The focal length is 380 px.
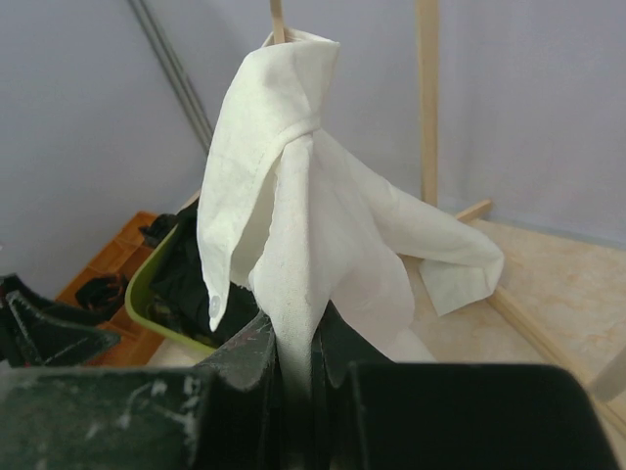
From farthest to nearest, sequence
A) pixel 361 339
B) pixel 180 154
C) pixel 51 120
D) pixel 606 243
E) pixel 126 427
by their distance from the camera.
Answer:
pixel 180 154 → pixel 51 120 → pixel 606 243 → pixel 361 339 → pixel 126 427

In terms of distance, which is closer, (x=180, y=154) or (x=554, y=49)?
(x=554, y=49)

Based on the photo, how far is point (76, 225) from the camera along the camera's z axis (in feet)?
2.65

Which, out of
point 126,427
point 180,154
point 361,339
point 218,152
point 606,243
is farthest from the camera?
point 180,154

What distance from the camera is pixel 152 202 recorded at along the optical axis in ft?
3.13

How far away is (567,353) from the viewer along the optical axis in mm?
504

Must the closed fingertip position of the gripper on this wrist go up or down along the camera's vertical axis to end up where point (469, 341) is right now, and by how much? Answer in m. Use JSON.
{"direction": "down", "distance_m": 0.134}

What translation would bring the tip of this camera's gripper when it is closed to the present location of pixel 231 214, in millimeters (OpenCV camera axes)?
(-32, -30, 19)

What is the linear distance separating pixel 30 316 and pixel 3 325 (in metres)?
0.02

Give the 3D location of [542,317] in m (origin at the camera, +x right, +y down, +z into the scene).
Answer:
(0.345, 0.119, 0.570)

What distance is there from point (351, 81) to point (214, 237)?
1.994ft

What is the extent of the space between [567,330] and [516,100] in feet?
1.14

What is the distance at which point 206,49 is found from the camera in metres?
0.83

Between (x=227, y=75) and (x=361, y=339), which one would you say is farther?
(x=227, y=75)

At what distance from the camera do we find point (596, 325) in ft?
1.79

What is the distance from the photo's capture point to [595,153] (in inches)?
22.30

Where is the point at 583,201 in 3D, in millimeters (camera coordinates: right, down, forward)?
(449, -61, 629)

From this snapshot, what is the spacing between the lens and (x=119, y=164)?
2.816ft

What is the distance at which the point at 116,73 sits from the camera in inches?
31.76

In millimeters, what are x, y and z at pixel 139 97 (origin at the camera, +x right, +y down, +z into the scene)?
(-394, -319, 863)

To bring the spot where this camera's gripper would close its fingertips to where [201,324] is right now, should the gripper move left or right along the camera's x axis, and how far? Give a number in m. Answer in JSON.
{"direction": "left", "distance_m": 0.141}

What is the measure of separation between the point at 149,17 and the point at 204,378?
3.242ft

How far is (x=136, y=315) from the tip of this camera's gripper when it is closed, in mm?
448

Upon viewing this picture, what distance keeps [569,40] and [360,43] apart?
30.2cm

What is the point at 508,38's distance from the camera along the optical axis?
20.50 inches

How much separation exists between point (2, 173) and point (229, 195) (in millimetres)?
736
